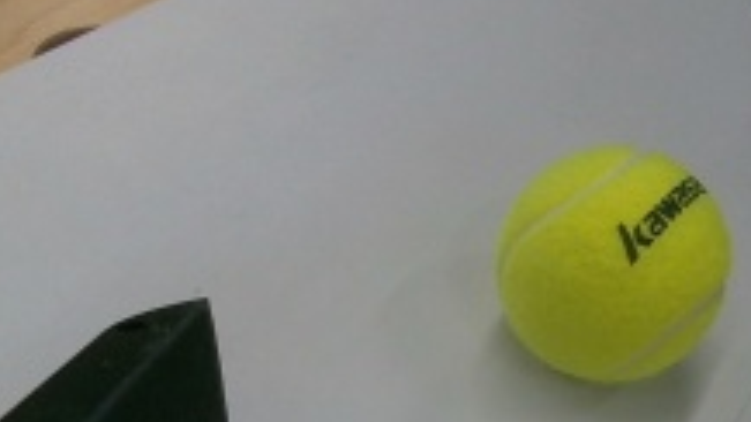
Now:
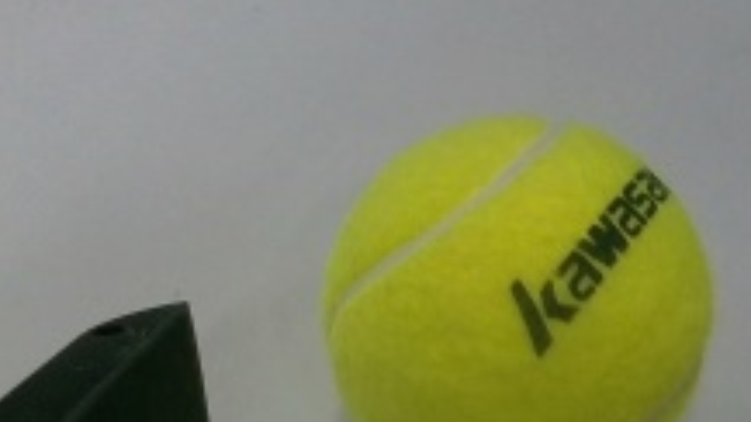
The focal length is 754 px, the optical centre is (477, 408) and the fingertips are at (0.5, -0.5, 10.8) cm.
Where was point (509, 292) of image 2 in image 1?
[616, 229]
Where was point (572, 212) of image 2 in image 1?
[652, 191]
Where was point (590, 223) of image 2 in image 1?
[661, 197]
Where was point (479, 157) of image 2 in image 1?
[599, 163]
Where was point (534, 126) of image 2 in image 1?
[630, 149]
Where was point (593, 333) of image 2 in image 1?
[661, 254]
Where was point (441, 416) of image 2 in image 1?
[572, 299]
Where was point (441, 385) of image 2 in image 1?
[575, 280]
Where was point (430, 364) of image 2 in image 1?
[570, 268]
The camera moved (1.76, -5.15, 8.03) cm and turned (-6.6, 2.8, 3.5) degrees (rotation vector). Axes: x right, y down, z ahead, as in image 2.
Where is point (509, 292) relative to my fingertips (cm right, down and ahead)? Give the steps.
In image 1: (616, 229)
Lens distortion: small
Without the rotation = (616, 229) rotated by (6.6, -2.8, -3.5) degrees = (568, 129)
Disparity in y = 129 − 292 = -163 px
Pixels from centre = 129 − 408 = -279 px
Depth = (focal length × move down − pixels from centre × move ahead) ÷ disparity = (754 × (-5.15) − (-279) × 8.03) ÷ (-163) = (-3883.1 − (-2240.37)) ÷ (-163) = -1642.73 ÷ (-163) = 10.1 cm
Right of the camera = (x − centre x) × depth ÷ focal length = (509 − 477) × 10.1 ÷ 754 = 0.4 cm
Down from the camera = (y − centre y) × depth ÷ focal length = (292 − 408) × 10.1 ÷ 754 = -1.6 cm
From the fingertips = (right, down, depth) − fingertips = (0.4, -1.6, 10.1) − (0.5, -0.5, 10.8) = (-0.1, -1.1, -0.7) cm
Between the fingers? maybe
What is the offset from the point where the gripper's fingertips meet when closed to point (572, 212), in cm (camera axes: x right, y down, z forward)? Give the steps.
In image 1: (652, 191)
Lens distortion: small
Without the rotation = (652, 191) rotated by (6.6, -2.8, -3.5) degrees = (603, 86)
Disparity in y = 86 − 212 = -126 px
Pixels from centre = 86 − 408 = -322 px
Depth = (focal length × move down − pixels from centre × move ahead) ÷ disparity = (754 × (-5.15) − (-322) × 8.03) ÷ (-126) = (-3883.1 − (-2585.66)) ÷ (-126) = -1297.44 ÷ (-126) = 10.3 cm
Right of the camera = (x − centre x) × depth ÷ focal length = (572 − 477) × 10.3 ÷ 754 = 1.3 cm
Down from the camera = (y − centre y) × depth ÷ focal length = (212 − 408) × 10.3 ÷ 754 = -2.7 cm
From the fingertips = (right, down, depth) − fingertips = (1.3, -2.7, 10.3) − (0.5, -0.5, 10.8) = (0.8, -2.2, -0.5) cm
Between the fingers? no
